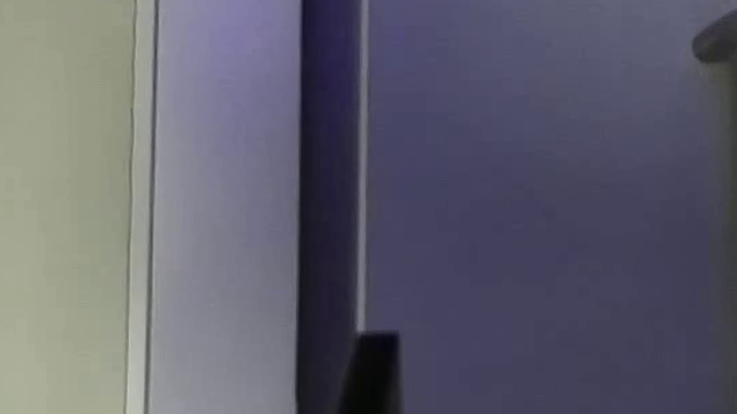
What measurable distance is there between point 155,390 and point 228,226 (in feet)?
0.144

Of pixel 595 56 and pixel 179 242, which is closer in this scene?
pixel 595 56

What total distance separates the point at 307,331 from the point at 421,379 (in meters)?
0.049

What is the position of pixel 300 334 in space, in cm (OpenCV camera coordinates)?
(-1.7, 3.2, 25.1)

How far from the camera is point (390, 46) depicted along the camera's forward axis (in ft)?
0.694

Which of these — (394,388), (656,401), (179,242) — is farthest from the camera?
(179,242)

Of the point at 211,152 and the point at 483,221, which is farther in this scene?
the point at 211,152

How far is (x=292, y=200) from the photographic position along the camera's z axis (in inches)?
10.11

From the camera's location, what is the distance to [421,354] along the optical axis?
20.4 centimetres

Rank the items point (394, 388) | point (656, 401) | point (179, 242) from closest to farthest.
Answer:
point (394, 388)
point (656, 401)
point (179, 242)

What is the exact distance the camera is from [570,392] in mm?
203

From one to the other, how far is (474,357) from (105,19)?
0.776 meters

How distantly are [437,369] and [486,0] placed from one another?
0.079 meters

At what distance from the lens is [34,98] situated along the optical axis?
2.951 ft

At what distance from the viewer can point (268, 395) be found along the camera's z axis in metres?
0.250

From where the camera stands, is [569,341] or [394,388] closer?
[394,388]

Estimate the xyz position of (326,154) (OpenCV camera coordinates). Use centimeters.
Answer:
(-0.9, -1.2, 23.3)

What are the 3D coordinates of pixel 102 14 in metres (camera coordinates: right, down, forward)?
(-0.229, -0.168, 0.913)

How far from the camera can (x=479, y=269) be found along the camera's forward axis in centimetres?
20.6

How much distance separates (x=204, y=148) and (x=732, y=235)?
0.427 feet

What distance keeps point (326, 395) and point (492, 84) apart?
7.9cm

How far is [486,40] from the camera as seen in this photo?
0.213 meters

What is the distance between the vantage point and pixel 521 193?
209 millimetres
